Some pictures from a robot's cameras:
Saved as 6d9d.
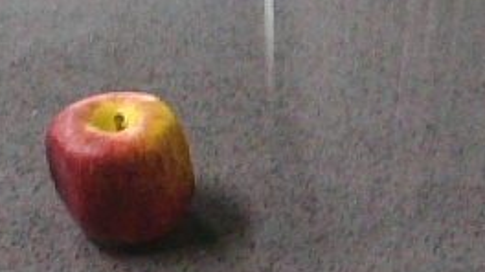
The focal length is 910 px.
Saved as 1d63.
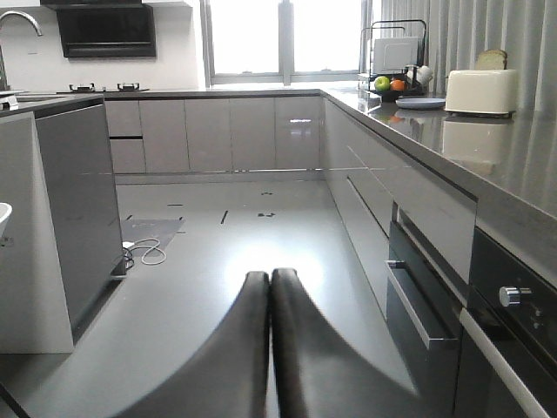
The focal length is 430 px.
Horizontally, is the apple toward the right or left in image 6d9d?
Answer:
left
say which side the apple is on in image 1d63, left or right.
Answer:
right
